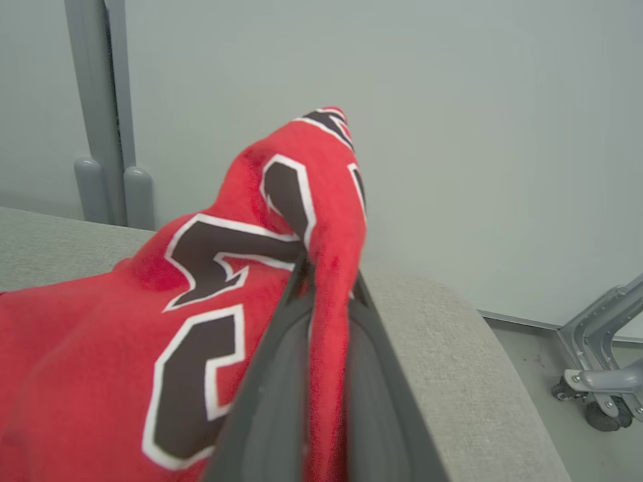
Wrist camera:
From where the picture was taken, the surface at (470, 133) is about 0.47 m away.
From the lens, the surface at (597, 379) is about 0.61 m away.
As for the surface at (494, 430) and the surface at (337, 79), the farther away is the surface at (337, 79).
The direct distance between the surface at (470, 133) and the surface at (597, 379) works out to 0.56 m.
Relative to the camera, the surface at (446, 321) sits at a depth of 0.29 m.
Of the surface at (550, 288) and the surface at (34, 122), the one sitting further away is the surface at (550, 288).
